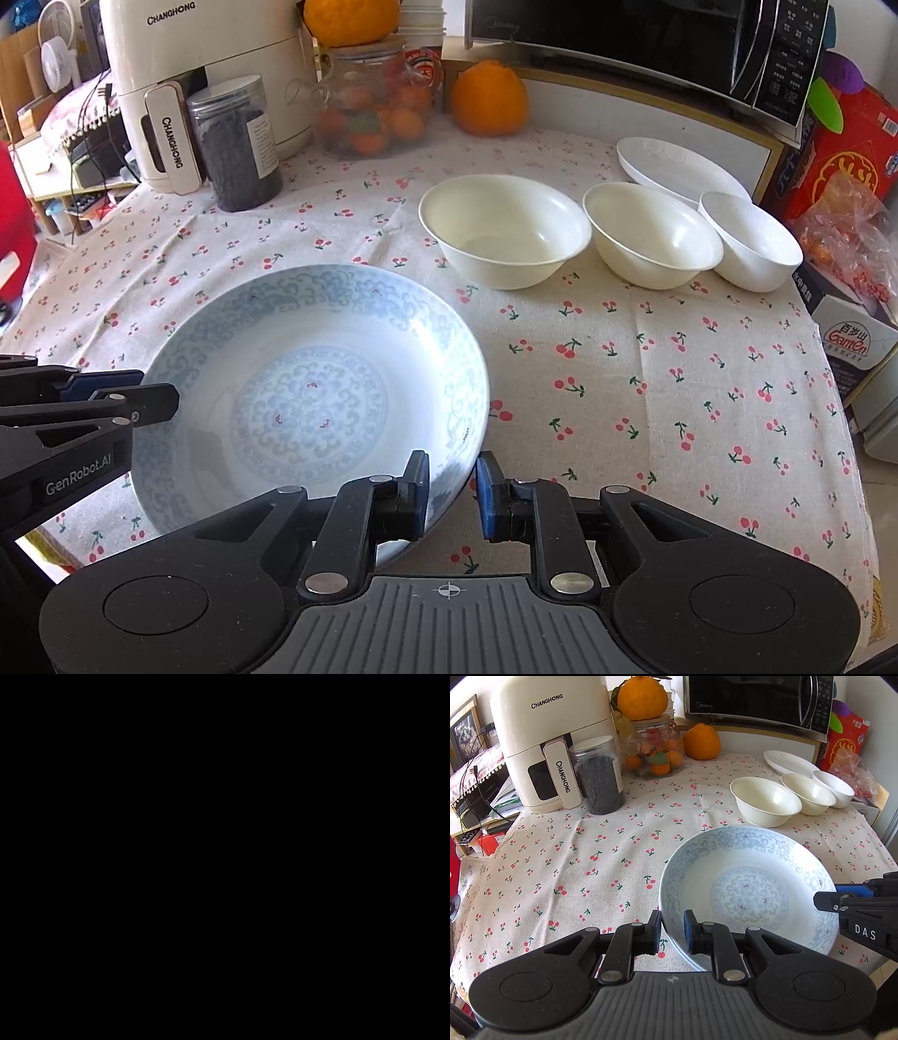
<question>Work out whether the blue-patterned plate seen at (750, 895) or the surface at (787, 751) is the more distant one. Reply in plain English.</question>
<answer>Between the blue-patterned plate seen at (750, 895) and the surface at (787, 751), the object deeper in the scene is the surface at (787, 751).</answer>
<question>Work out whether the surface at (695, 736) or the surface at (729, 866) is the more distant one. Reply in plain English.</question>
<answer>Between the surface at (695, 736) and the surface at (729, 866), the object deeper in the scene is the surface at (695, 736).</answer>
<question>Work out whether the surface at (515, 888) or the surface at (602, 790) is the more distant one. Reply in plain English.</question>
<answer>Between the surface at (515, 888) and the surface at (602, 790), the object deeper in the scene is the surface at (602, 790).</answer>
<question>Work out whether the surface at (827, 852) or the surface at (800, 852) is the more distant one. Reply in plain English.</question>
<answer>Between the surface at (827, 852) and the surface at (800, 852), the object deeper in the scene is the surface at (827, 852).</answer>
<question>Could you work out the distance between the blue-patterned plate seen at (750, 895) and the surface at (602, 790)? Reply in plain English.</question>
<answer>Going straight from the blue-patterned plate seen at (750, 895) to the surface at (602, 790) covers 24.8 centimeters.</answer>
